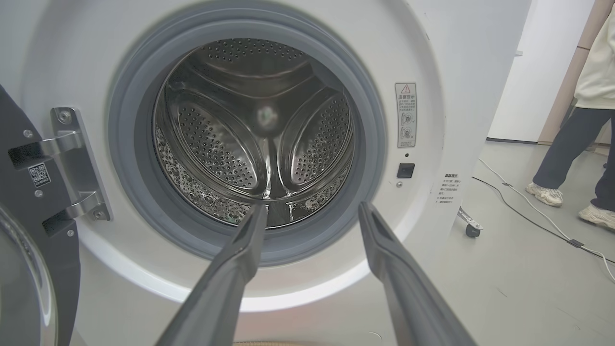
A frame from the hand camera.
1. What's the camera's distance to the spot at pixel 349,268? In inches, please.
Around 15.1 inches.
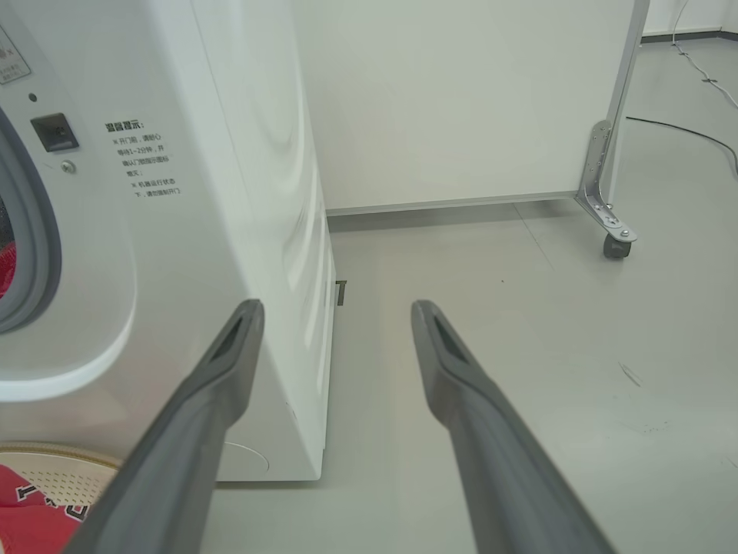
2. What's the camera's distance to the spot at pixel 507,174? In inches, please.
Around 36.4 inches.
